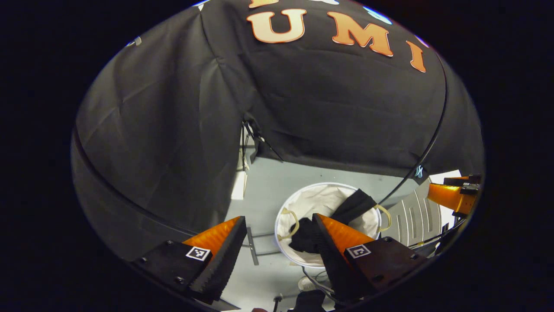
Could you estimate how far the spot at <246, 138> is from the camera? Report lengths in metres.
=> 1.178 m
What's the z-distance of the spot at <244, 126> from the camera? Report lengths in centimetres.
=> 107.3 cm
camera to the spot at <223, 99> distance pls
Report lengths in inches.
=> 31.8 in
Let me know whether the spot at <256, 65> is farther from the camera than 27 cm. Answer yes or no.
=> yes
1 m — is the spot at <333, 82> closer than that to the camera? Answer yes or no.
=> yes
